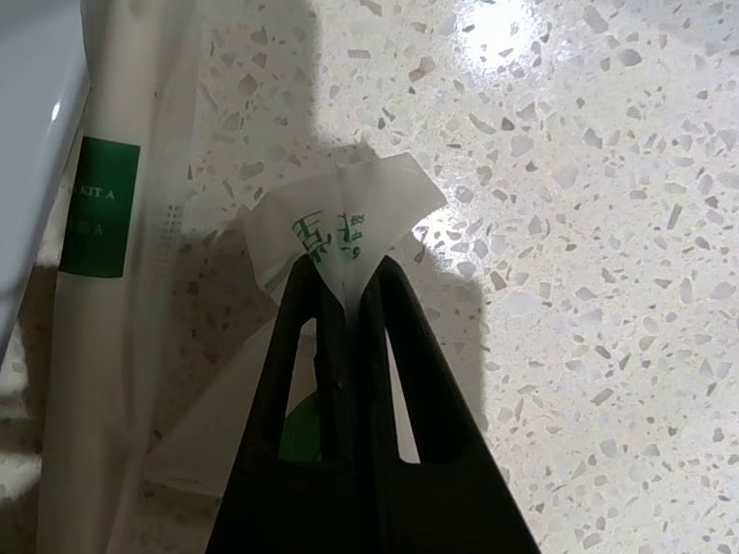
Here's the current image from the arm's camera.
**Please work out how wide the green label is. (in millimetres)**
About 12 millimeters across.

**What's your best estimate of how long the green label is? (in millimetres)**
It comes to about 28 millimeters.

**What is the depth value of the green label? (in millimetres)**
The camera is 127 millimeters from the green label.

